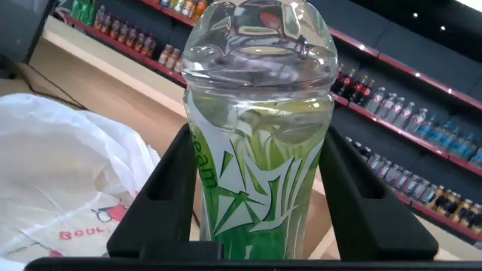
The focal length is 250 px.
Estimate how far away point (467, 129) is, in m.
1.912
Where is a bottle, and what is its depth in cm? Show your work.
Position in the image: (401, 120)
Edge pixels: (397, 127), (411, 102)
Span in pixels = sqrt((411 - 397)^2 + (127 - 102)^2) = 29 px
Physical span: about 22.1 cm
Distance = focal length * physical span / span in pixels = 250 * 22.1 / 29 = 190.5 cm
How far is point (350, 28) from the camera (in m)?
2.022
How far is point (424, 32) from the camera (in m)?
1.982
